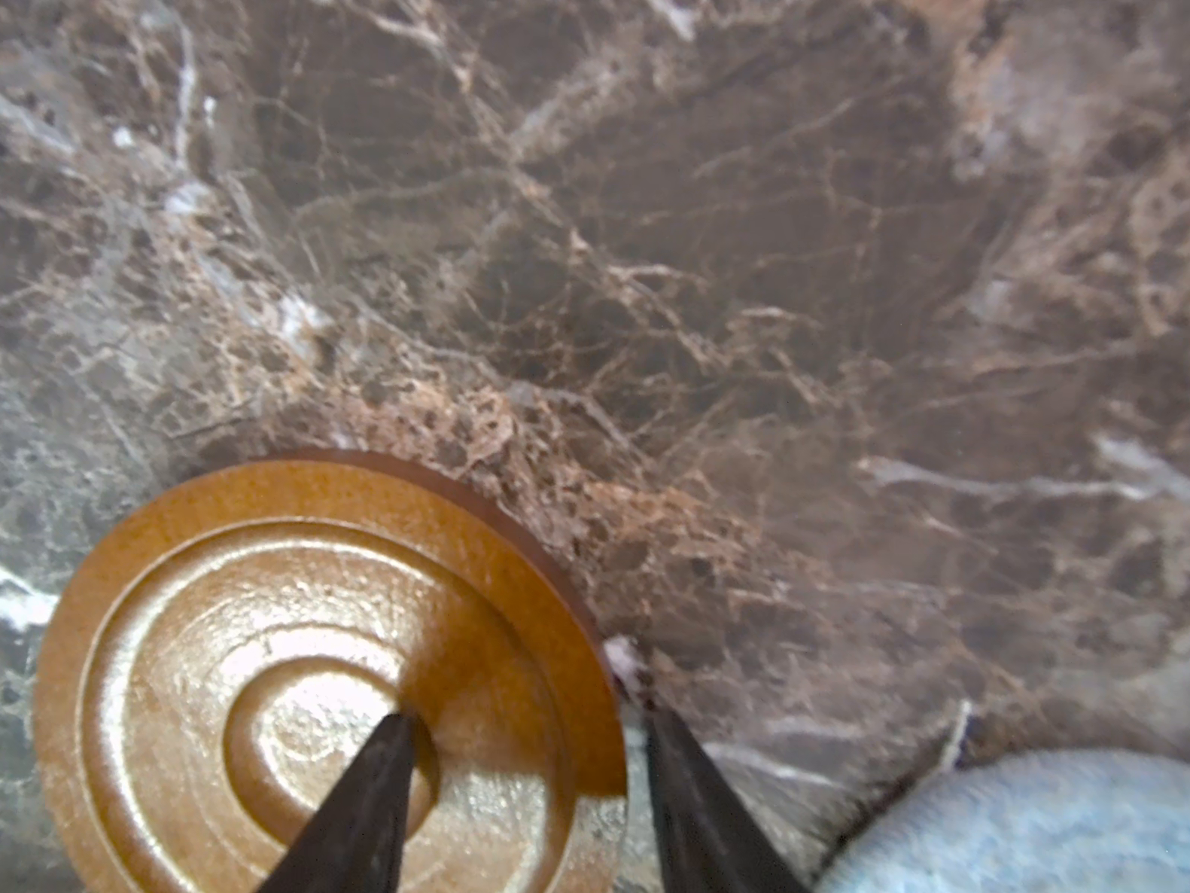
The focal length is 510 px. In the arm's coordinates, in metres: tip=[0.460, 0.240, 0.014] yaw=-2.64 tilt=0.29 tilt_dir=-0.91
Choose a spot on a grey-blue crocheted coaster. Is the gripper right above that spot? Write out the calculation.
Grey-blue crocheted coaster: pixel (1077, 826)
Going straight down, the gripper lands at: (529, 742)
Error right in the image ≈ 0.097 m
Error up in the image ≈ -0.009 m
Image right, in the arm's axes = (cos(yaw), sin(yaw)) = (cos(-2.64), sin(-2.64)) = (-0.877, -0.481)
Image up, in the arm's axes = (-sin(yaw), cos(yaw)) = (0.481, -0.877)
Move = error right * image right + error up * image up = 0.097 * (-0.877, -0.481) + (-0.009) * (0.481, -0.877) = (-0.089, -0.039) m
New position = tip + move = (0.460, 0.240) + (-0.089, -0.039) = (0.371, 0.201) m
Length of the move = sqrt((-0.089)^2 + (-0.039)^2) = 0.097 m
Lined up (within 0.02 m)? 0.097 >= 0.02, so no
